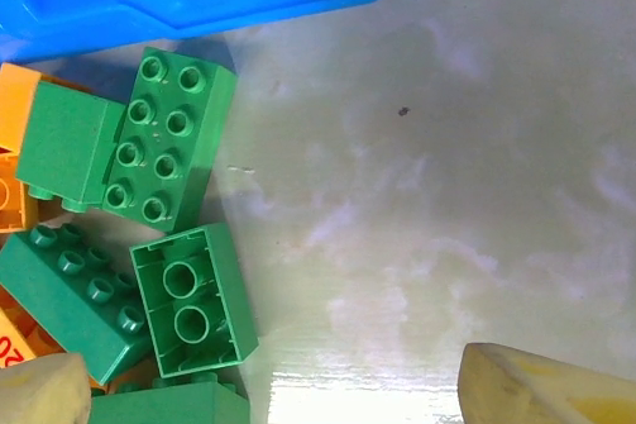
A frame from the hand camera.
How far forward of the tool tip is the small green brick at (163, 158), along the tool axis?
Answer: 0.094 m.
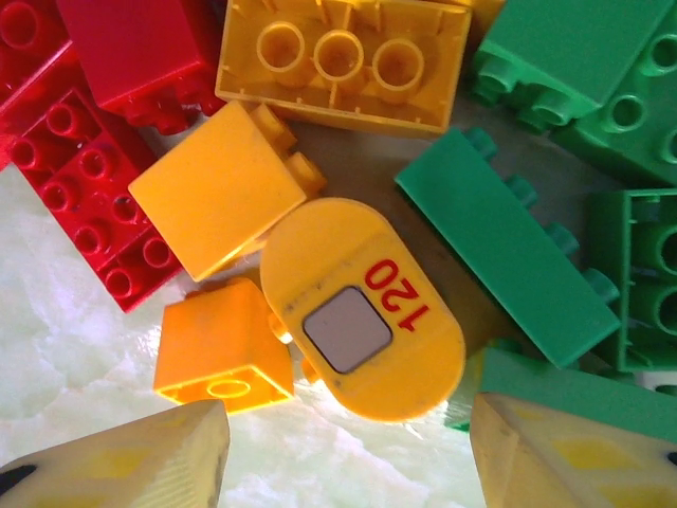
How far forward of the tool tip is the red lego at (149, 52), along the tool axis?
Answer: 0.048 m.
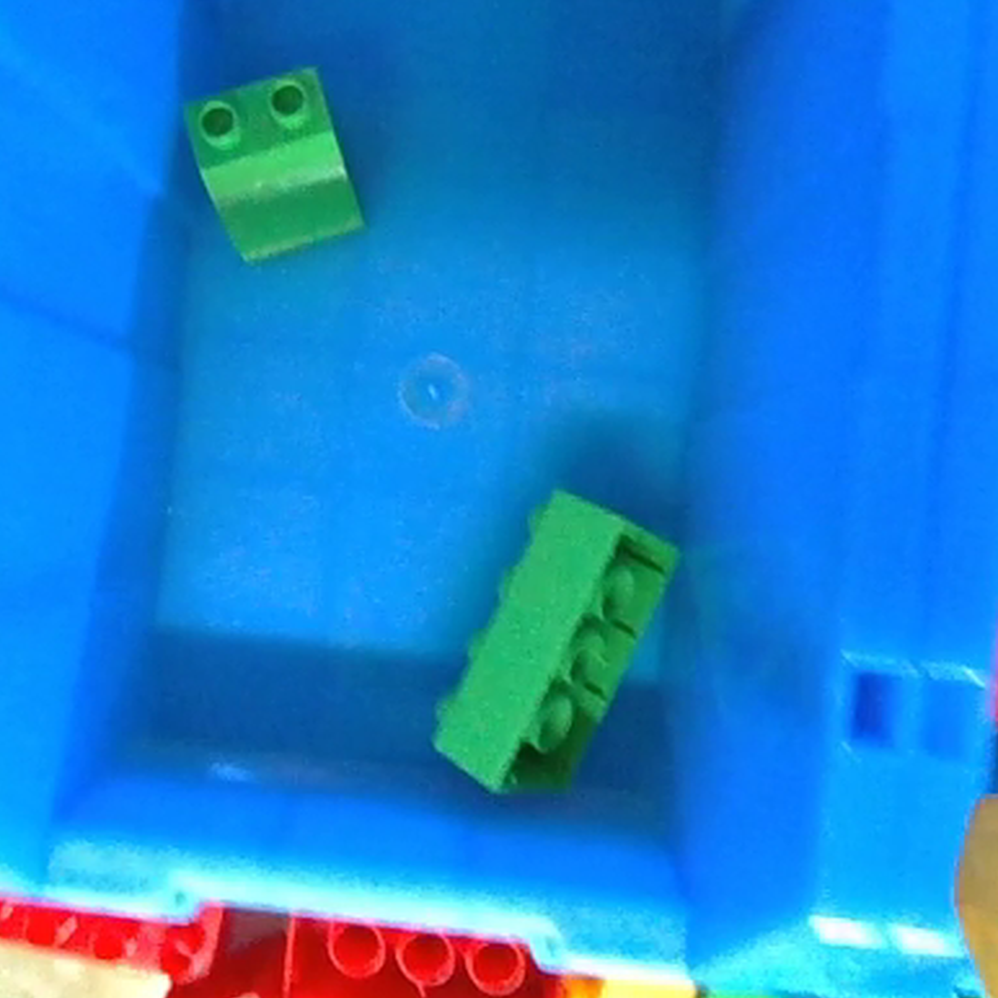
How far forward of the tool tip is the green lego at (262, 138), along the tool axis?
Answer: 0.163 m.
